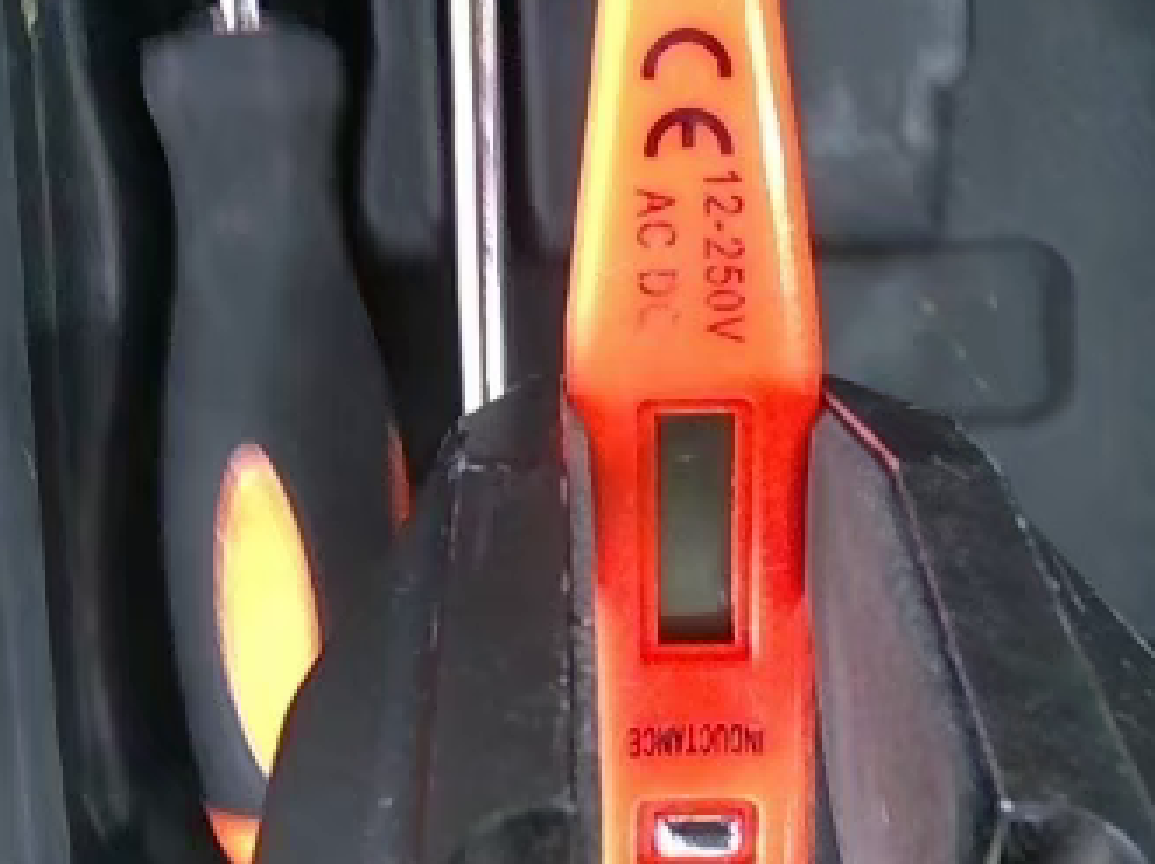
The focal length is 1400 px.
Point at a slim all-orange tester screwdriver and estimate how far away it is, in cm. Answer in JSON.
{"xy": [698, 362], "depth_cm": 9.0}
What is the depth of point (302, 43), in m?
0.122
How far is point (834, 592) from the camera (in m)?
0.085
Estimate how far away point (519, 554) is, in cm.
7.3
